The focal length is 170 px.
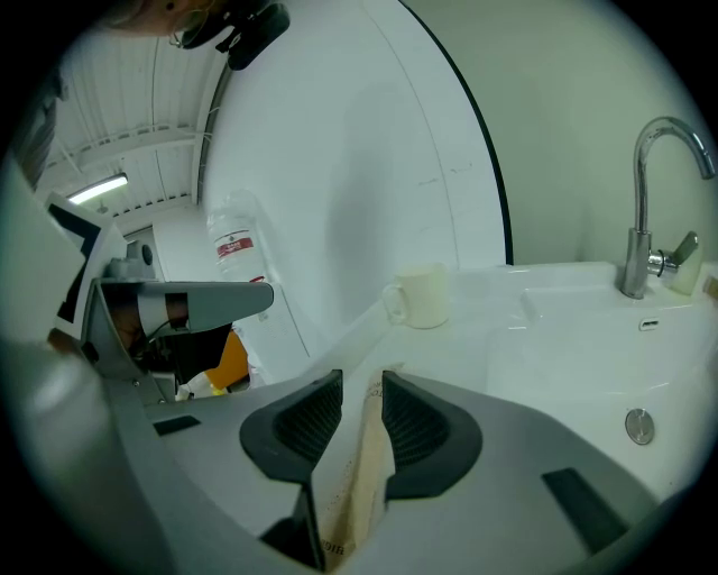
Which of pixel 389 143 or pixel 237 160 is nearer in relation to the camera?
pixel 389 143

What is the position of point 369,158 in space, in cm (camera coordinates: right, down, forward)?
(2.1, -31.5, 35.8)

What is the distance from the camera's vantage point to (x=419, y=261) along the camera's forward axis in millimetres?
381

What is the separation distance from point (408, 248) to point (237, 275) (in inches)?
35.07

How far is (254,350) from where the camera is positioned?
0.80m

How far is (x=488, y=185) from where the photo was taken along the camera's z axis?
24.0cm

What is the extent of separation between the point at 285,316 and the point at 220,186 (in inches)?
57.81

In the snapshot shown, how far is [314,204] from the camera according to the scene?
0.53 metres

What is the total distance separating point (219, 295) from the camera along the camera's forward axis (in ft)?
0.34

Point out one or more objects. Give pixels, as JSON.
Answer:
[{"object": "packet", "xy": [364, 448]}]

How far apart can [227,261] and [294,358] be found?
698 millimetres

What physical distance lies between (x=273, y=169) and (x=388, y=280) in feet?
2.31

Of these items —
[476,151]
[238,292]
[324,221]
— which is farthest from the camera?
[324,221]

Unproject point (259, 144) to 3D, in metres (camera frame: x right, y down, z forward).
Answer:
(-0.506, -0.716, 0.621)

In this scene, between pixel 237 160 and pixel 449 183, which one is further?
pixel 237 160

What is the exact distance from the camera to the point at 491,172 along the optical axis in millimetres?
227

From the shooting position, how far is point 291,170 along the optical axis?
1.775ft

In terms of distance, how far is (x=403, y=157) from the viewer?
0.31 metres
